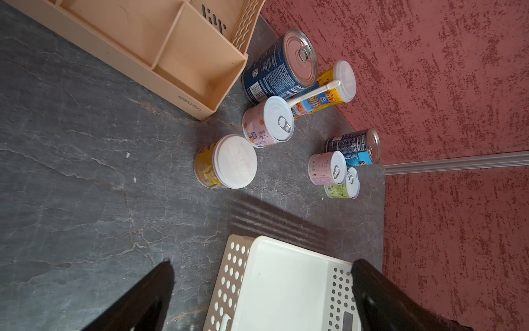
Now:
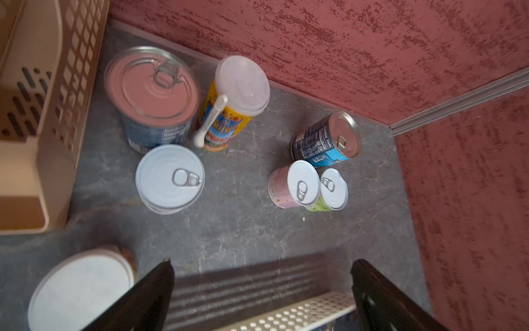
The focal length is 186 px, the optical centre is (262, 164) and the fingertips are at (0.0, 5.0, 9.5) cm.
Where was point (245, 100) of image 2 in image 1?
[347, 89]
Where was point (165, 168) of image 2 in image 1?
[276, 111]
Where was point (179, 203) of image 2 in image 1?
[278, 137]
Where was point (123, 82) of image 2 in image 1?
[288, 45]
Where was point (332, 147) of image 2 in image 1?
[365, 150]
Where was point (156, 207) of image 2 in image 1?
[268, 132]
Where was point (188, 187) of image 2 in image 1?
[284, 131]
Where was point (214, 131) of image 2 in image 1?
[305, 103]
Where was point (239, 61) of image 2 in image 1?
[348, 65]
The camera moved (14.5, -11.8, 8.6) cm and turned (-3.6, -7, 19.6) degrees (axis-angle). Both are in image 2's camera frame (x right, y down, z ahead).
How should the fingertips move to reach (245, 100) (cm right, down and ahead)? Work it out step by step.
In image 1: (347, 89)
Lens distortion: small
Without the rotation = (347, 89) rotated by (3.6, 7, -19.6) degrees = (343, 40)
Disparity in x = 343 - 245 = 98 px
Pixels from centre = 343 - 262 = 81 px
Depth = (focal length * move right - pixels from centre * move ahead) / disparity = (186 * 14.5 - 81 * 8.6) / 98 = (2697 - 696.6) / 98 = 2000.4 / 98 = 20.4 cm
Right of the camera: about -1.9 cm
Down from the camera: about -6.6 cm
From the fingertips = (right, down, depth) - fingertips = (-1.9, -6.6, 20.4) - (0.0, 5.0, 9.5) = (-1.9, -11.6, 10.9) cm
Between the fingers? no
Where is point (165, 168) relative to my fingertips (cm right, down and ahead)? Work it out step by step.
In image 1: (276, 111)
Lens distortion: small
Without the rotation = (276, 111) rotated by (3.6, 7, -19.6) degrees = (278, 92)
Disparity in x = 278 - 165 = 113 px
Pixels from centre = 278 - 262 = 16 px
Depth = (focal length * move right - pixels from centre * move ahead) / disparity = (186 * 14.5 - 16 * 8.6) / 113 = (2697 - 137.6) / 113 = 2559.4 / 113 = 22.6 cm
Right of the camera = (x - centre x) * depth / focal length = (165 - 262) * 22.6 / 186 = -11.8 cm
Down from the camera = (y - centre y) * depth / focal length = (168 - 164) * 22.6 / 186 = 0.5 cm
From the fingertips = (right, down, depth) - fingertips = (-11.8, 0.5, 22.6) - (0.0, 5.0, 9.5) = (-11.8, -4.5, 13.1) cm
Between the fingers? no
